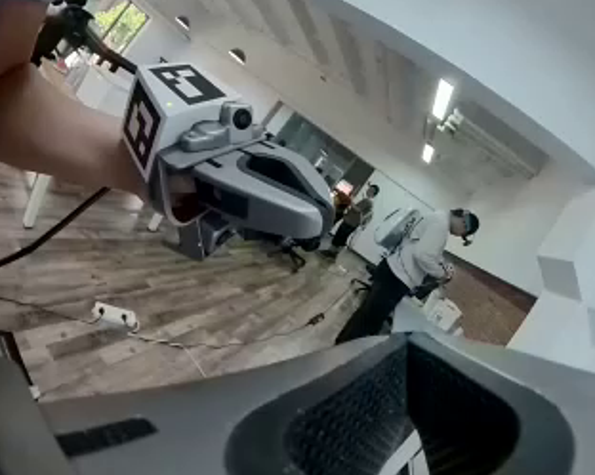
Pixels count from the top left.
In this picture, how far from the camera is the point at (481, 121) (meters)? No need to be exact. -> 2.6
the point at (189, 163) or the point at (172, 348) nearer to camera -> point at (189, 163)
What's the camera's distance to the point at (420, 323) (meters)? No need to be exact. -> 2.0
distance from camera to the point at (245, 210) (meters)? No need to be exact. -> 0.2
